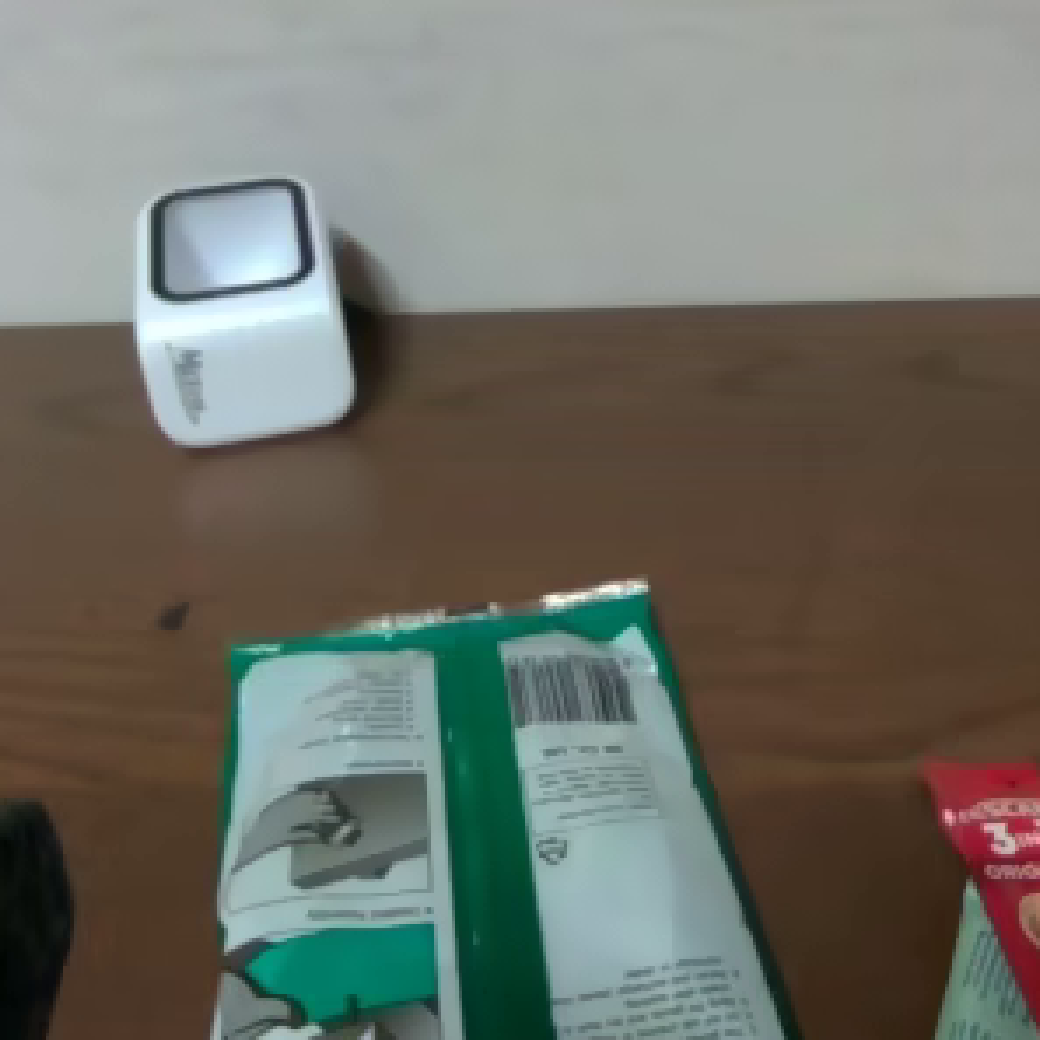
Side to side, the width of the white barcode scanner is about 8.6cm.
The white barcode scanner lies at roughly 49.0cm from the camera.
